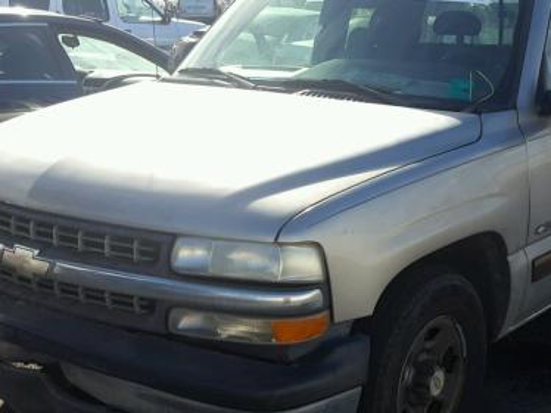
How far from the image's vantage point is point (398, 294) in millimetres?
3145

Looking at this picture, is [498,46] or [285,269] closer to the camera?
[285,269]

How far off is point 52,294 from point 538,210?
1851mm

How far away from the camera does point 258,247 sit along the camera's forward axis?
276cm

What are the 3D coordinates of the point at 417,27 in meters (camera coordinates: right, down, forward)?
(0.58, -0.73, 4.00)

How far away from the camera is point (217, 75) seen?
4260 mm

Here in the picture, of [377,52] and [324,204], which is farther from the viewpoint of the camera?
[377,52]

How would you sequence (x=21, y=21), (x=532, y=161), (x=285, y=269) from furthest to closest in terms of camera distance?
(x=21, y=21) > (x=532, y=161) > (x=285, y=269)

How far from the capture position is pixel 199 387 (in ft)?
8.98

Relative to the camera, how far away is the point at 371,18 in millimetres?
4152

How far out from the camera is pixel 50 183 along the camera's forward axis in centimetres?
311

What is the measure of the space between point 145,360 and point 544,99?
6.21 ft

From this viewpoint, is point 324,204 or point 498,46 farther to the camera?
point 498,46

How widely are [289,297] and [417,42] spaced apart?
1604 mm

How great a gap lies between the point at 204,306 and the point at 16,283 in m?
0.76

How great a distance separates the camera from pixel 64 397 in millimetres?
2977

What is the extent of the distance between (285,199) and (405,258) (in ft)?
1.52

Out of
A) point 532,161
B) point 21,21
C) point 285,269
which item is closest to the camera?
point 285,269

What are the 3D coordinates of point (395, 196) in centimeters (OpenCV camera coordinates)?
(37, -3, 304)

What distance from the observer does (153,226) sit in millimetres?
2844

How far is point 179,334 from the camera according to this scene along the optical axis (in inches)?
112

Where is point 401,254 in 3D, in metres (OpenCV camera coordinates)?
(0.39, 0.15, 3.02)

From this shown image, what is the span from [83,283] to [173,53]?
96.3 inches
